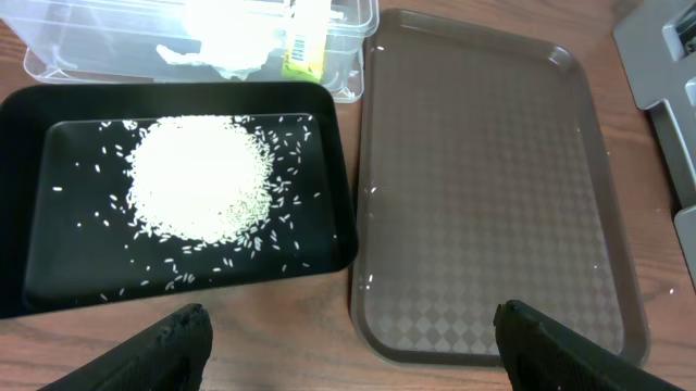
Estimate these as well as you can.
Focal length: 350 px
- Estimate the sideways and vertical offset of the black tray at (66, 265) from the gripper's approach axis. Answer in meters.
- 0.23 m left, 0.10 m down
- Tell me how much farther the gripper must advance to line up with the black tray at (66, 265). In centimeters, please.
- 16 cm
